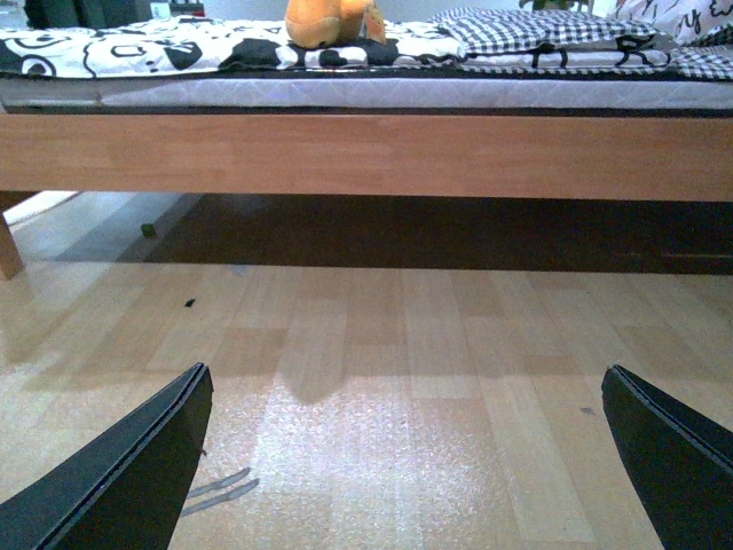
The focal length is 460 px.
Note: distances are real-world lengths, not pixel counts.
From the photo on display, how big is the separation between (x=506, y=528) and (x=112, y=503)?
0.664 meters

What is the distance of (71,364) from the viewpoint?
0.908 meters

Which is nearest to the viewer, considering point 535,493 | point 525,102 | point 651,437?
point 651,437

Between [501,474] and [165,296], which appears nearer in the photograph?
[501,474]

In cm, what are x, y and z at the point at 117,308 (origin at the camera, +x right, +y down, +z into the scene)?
(-58.9, 6.8, 107.0)

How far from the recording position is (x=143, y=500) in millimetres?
76

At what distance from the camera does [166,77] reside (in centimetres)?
91.7

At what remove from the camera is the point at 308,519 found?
2.054 feet

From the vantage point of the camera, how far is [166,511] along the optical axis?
0.273 ft

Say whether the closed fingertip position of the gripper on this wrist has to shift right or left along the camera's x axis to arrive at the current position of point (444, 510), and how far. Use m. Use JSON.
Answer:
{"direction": "right", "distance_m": 0.102}

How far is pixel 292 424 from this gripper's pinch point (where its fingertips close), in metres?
0.732

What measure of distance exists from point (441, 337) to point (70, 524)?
0.952 metres

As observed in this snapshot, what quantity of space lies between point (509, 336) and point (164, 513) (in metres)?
0.973

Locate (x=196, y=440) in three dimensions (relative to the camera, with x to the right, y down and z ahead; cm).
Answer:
(-3.5, 3.3, 9.3)

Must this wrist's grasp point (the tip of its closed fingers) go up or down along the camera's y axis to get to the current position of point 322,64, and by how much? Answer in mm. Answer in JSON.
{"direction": "up", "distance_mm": 468}

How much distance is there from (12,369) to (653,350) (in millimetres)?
1305

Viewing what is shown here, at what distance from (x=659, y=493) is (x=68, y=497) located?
100 mm

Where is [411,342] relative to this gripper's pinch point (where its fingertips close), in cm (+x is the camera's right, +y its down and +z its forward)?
(8.8, 11.0, 87.5)

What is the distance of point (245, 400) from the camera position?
2.726 feet

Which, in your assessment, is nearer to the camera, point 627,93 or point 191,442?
point 191,442

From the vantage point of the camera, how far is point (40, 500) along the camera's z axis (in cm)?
6.3

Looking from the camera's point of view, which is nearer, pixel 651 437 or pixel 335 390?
pixel 651 437

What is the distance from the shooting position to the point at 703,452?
2.93 inches

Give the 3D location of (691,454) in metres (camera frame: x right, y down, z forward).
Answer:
(0.055, 0.030, 0.077)

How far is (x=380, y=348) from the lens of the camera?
958 millimetres

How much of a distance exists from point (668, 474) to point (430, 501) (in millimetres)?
637

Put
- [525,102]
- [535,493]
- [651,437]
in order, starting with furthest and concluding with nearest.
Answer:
1. [525,102]
2. [535,493]
3. [651,437]
